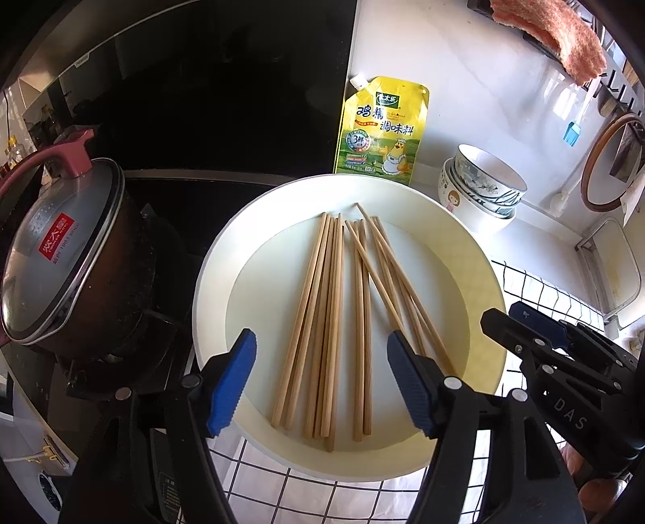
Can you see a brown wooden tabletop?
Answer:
Nope
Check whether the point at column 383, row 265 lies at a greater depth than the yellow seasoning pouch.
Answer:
Nope
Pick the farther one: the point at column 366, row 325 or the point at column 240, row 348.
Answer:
The point at column 366, row 325
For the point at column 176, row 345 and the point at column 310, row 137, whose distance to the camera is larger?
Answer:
The point at column 310, row 137
